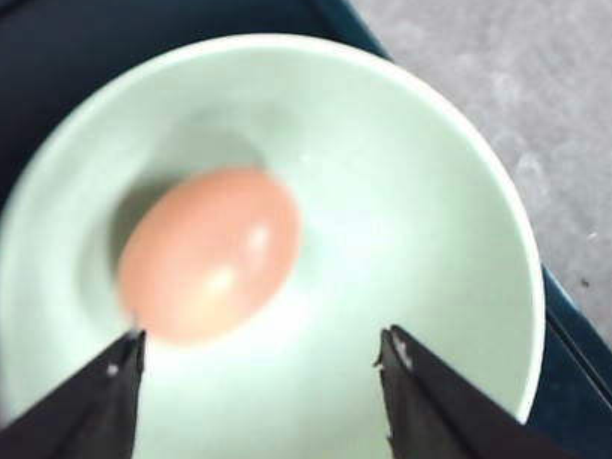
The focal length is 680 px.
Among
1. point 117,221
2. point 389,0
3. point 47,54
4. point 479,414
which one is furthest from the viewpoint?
point 389,0

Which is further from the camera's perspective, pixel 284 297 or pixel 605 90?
pixel 605 90

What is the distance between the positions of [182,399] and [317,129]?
94 mm

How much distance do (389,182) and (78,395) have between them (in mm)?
128

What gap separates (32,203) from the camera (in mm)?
160

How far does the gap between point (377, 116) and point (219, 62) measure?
48mm

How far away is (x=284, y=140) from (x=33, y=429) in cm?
13.0

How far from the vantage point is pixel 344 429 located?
0.21 meters

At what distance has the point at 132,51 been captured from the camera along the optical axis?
22.1cm

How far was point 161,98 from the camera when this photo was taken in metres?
0.17

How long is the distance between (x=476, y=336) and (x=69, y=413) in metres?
0.13

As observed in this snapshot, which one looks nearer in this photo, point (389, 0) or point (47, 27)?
point (47, 27)

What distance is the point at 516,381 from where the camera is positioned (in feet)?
0.59

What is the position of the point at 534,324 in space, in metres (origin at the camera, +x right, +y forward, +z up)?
(0.058, 0.180, -0.024)

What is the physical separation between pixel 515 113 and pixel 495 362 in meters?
0.10

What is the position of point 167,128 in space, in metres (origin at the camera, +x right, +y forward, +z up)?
(-0.038, 0.186, 0.028)

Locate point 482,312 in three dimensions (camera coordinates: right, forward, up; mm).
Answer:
(48, 192, -23)

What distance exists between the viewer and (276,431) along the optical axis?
0.712 ft

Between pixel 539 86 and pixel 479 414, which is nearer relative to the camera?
pixel 479 414

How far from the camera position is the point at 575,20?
0.849 feet

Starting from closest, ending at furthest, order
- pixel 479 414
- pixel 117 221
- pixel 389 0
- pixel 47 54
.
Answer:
pixel 479 414
pixel 117 221
pixel 47 54
pixel 389 0

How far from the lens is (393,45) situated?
0.24 metres

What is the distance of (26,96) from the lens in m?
0.21
